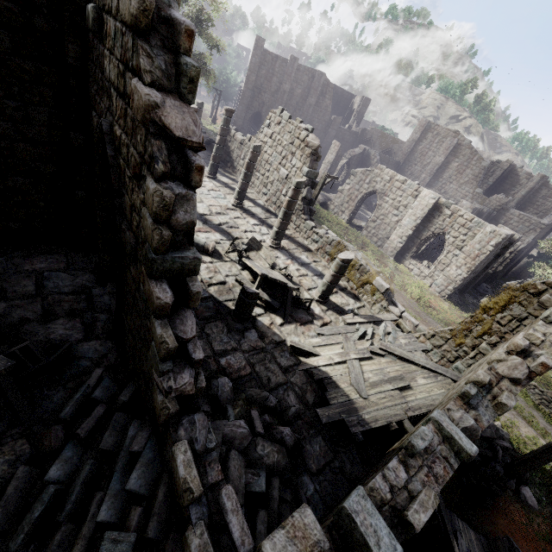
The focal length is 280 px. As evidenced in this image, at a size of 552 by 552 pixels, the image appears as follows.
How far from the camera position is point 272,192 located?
1645 centimetres

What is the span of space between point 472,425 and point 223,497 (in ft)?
16.2

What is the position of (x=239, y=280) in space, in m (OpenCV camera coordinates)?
(-1.30, 0.17, 9.77)

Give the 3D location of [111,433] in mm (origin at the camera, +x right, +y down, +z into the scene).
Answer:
(-2649, 2537, 4449)

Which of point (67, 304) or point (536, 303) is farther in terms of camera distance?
point (536, 303)

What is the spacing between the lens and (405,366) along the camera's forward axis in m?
8.58

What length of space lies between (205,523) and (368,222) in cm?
2474

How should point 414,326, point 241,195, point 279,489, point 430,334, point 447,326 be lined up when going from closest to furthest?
point 279,489, point 430,334, point 414,326, point 241,195, point 447,326

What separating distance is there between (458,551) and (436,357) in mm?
5701

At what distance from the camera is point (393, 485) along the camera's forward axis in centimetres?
416

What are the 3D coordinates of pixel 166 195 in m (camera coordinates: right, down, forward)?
(-1.36, -1.00, 3.41)

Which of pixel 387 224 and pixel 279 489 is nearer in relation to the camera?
pixel 279 489

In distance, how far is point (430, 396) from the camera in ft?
25.1

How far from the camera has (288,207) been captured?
11.8m

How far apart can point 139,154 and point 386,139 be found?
47.1 meters

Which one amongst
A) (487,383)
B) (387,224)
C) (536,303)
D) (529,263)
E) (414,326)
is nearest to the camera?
(487,383)

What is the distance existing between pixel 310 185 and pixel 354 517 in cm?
1368

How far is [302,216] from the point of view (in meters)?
14.9

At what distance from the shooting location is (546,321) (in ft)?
21.5

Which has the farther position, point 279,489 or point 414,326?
point 414,326

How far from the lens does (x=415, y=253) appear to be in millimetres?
22406

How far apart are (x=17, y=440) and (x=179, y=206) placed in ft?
15.1

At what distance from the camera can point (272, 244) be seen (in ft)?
42.4
